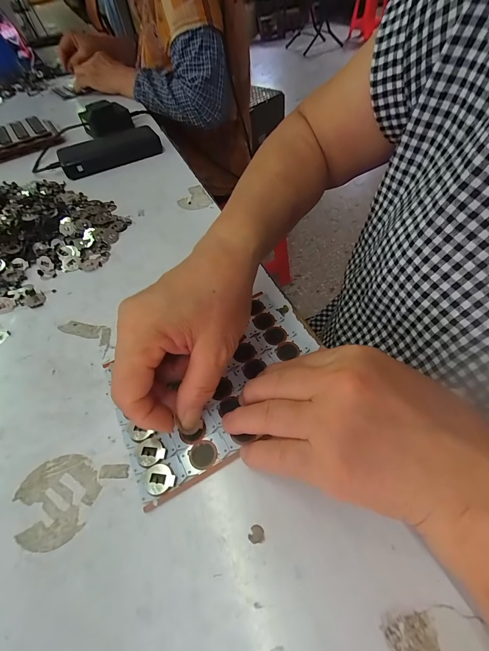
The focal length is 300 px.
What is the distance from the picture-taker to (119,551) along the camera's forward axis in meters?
0.168

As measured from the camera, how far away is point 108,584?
15.9cm

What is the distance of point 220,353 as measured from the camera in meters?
0.175

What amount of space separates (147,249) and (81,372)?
0.537 ft

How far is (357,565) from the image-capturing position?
0.508 feet

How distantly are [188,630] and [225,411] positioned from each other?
0.112 m

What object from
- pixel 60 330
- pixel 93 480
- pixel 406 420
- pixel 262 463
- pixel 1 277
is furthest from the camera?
pixel 1 277

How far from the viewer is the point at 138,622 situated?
14.9 centimetres

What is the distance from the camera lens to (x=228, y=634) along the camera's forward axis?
0.143 meters

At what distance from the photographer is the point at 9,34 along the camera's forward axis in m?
0.779

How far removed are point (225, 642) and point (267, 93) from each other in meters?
2.202

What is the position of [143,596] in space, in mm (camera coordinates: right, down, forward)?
(-53, 142, 154)

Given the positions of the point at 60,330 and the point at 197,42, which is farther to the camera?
the point at 197,42

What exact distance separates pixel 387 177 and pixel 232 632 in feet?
1.006

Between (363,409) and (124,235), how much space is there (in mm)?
329

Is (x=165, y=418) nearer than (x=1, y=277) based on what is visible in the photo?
Yes

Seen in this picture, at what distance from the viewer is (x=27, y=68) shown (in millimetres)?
819

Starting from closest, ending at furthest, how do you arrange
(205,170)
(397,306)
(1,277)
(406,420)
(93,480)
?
(406,420) < (93,480) < (397,306) < (1,277) < (205,170)

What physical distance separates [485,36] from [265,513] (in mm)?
287

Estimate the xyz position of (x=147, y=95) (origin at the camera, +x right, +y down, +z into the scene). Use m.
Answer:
(-0.201, -0.478, 0.613)

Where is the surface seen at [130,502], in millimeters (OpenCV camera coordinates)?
(-70, 109, 182)

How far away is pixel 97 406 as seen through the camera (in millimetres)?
224

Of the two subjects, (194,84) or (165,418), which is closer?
(165,418)
